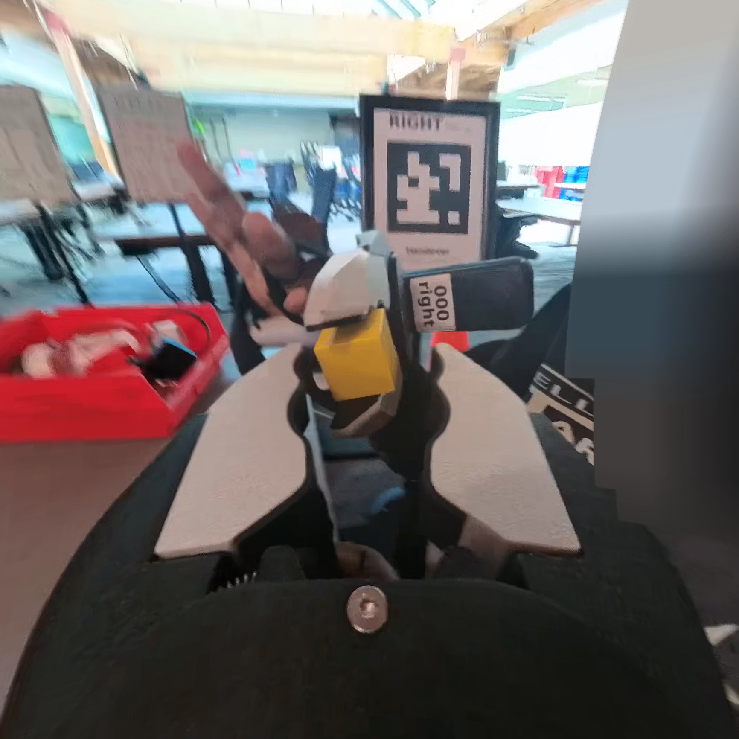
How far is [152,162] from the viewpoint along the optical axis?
120.0cm

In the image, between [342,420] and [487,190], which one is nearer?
[342,420]

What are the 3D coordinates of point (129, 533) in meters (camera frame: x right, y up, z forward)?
(-0.044, -0.030, 0.063)

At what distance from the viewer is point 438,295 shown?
23.7 centimetres

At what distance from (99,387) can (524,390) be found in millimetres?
440

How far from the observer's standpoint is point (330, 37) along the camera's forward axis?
4.96 meters

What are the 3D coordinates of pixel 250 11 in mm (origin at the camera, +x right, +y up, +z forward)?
(-1579, 4774, 4669)

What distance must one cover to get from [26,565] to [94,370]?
0.807ft

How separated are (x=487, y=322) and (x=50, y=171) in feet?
5.09

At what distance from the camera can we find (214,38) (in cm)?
471.6

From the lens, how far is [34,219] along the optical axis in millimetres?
2765

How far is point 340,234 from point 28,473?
16.169ft

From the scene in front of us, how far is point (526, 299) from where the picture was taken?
21.0 centimetres

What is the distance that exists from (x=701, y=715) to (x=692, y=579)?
0.678ft

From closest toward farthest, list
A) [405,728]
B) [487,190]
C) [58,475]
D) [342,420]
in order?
[405,728] < [342,420] < [58,475] < [487,190]

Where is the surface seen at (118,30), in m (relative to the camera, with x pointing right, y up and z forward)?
(-3.233, 4.381, 4.534)

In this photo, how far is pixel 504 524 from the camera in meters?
0.06

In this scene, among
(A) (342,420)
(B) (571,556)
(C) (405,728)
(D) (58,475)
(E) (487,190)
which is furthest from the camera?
(E) (487,190)

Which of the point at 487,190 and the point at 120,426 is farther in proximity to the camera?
the point at 487,190

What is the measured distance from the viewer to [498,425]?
0.283 feet

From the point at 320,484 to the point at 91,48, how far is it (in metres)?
7.38

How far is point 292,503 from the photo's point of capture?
0.07 meters

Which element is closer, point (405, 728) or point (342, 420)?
point (405, 728)
